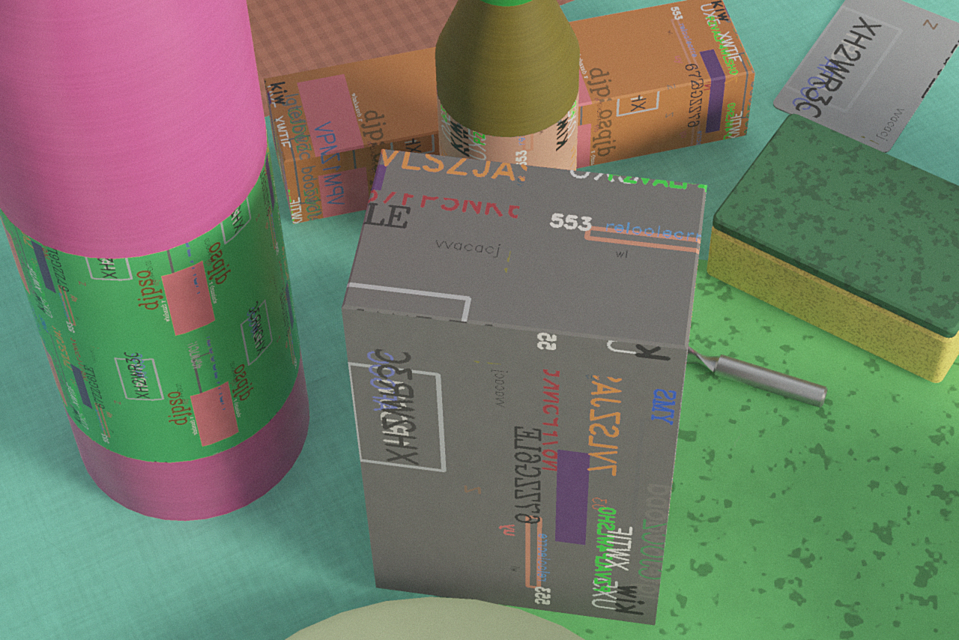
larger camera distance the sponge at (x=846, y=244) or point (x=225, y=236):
sponge at (x=846, y=244)
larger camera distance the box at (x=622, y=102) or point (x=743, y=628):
box at (x=622, y=102)
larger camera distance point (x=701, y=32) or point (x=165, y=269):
point (x=701, y=32)
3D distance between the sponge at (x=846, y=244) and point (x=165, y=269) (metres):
0.274
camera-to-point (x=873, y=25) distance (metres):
0.863
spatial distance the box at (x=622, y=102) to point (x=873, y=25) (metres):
0.142
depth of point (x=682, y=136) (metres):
0.816
